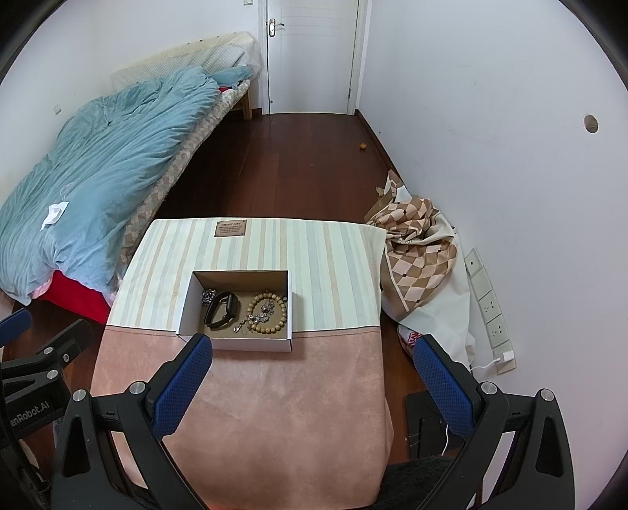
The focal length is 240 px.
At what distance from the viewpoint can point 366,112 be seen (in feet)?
5.990

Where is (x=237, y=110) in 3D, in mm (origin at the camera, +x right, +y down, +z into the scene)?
(-745, -1561, 1957)

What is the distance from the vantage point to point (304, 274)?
480 millimetres

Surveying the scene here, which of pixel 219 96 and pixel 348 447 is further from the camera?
pixel 219 96

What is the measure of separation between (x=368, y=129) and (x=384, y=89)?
18.81 inches

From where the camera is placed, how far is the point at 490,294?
25.03 inches

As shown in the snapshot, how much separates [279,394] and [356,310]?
20.3cm

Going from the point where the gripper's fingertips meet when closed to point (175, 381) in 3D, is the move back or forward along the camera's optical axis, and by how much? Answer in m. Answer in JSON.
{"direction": "back", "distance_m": 0.058}

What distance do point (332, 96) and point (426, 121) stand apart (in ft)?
4.757

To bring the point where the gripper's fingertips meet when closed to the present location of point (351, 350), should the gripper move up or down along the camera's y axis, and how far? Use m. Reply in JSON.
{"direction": "down", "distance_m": 0.106}

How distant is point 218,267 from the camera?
479 mm

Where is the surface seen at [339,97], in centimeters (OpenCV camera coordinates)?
(26.8, -166.7, 194.7)

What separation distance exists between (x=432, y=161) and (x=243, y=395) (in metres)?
1.137

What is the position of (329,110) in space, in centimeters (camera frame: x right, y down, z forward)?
(17.6, -157.9, 207.9)

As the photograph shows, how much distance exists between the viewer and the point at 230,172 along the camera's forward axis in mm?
1433

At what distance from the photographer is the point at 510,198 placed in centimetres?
51.8

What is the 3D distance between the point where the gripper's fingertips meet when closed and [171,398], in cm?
8.2

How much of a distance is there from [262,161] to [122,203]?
1.184m

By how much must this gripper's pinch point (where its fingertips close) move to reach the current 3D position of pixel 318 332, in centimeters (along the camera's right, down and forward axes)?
(0.9, 7.6, 28.3)

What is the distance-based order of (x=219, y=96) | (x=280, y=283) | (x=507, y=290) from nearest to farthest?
1. (x=280, y=283)
2. (x=507, y=290)
3. (x=219, y=96)

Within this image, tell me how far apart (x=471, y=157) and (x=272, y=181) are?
1.086 meters

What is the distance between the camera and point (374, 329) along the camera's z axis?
417 mm

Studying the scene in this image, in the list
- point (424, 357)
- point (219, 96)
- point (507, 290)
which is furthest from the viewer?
point (219, 96)

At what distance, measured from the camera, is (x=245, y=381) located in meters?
0.355

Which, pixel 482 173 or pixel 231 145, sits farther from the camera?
pixel 231 145

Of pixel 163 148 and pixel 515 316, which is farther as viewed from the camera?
pixel 163 148

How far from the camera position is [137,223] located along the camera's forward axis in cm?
58.0
